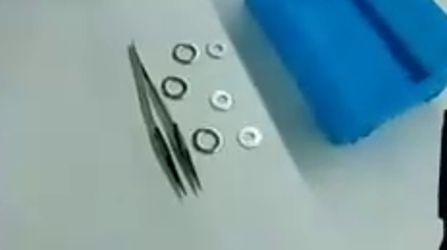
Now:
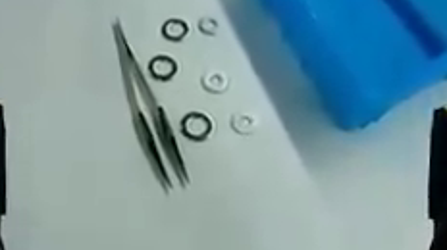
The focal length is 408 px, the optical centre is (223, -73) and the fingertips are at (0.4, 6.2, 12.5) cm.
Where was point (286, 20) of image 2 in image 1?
[284, 45]
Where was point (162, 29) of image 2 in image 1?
[173, 53]
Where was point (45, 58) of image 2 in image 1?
[64, 77]
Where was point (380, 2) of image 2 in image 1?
[369, 31]
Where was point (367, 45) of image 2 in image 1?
[356, 70]
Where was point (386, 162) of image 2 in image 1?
[376, 175]
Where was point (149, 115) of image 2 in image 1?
[164, 130]
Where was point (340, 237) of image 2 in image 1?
[334, 239]
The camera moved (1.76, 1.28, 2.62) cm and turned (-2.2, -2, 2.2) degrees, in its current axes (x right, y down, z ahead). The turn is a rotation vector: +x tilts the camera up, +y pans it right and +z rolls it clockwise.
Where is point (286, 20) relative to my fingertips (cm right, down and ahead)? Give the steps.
In image 1: (284, 45)
Lens distortion: too large to triangulate
Estimated depth ≈ 26.0 cm
Right of the camera ≈ 4.1 cm
Down from the camera ≈ 6.1 cm
Offset = (right, down, depth) − fingertips = (4.1, 6.1, 26.0) − (0.4, 6.2, 12.5) = (3.7, -0.1, 13.5) cm
Between the fingers? no
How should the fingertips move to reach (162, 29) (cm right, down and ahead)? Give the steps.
In image 1: (173, 53)
Lens distortion: small
Corrected for the turn = (173, 53) rotated by (2.2, 2, -2.2) degrees = (192, 37)
Disparity in x = 192 − 162 = 30 px
Pixels from centre = 192 − 223 = -31 px
Depth = (focal length × move right − pixels from centre × move ahead) / disparity = (408 × 1.76 − (-31) × 2.62) / 30 = (718.08 − (-81.22)) / 30 = 799.3 / 30 = 26.6 cm
Right of the camera ≈ -4.1 cm
Down from the camera ≈ 6.9 cm
Offset = (right, down, depth) − fingertips = (-4.1, 6.9, 26.6) − (0.4, 6.2, 12.5) = (-4.5, 0.7, 14.1) cm
Between the fingers? no
